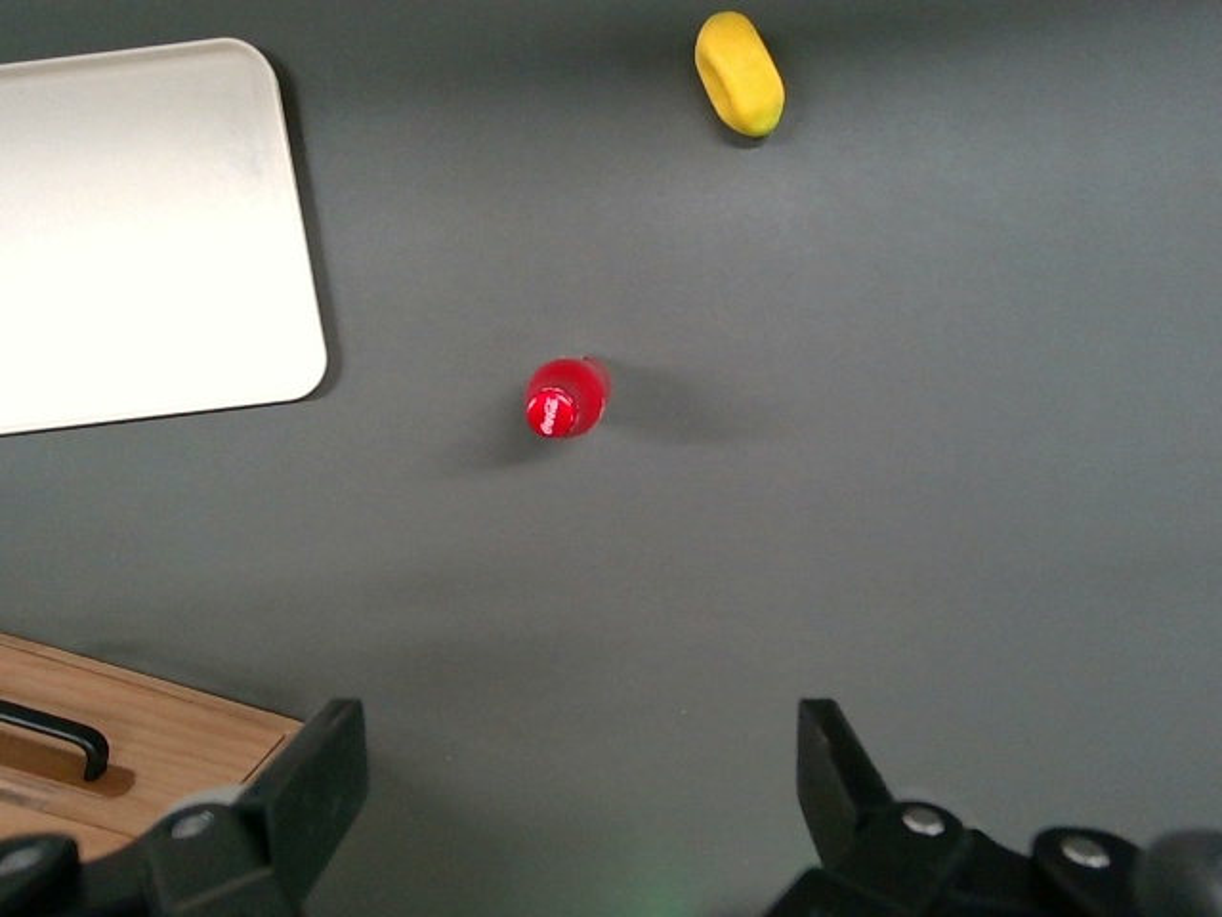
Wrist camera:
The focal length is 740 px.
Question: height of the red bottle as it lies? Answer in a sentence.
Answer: It's 18.2 cm tall.

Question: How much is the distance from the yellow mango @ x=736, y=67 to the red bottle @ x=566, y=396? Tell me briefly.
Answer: 26.5 cm

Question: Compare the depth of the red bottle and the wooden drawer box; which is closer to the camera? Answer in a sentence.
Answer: That's the red bottle.

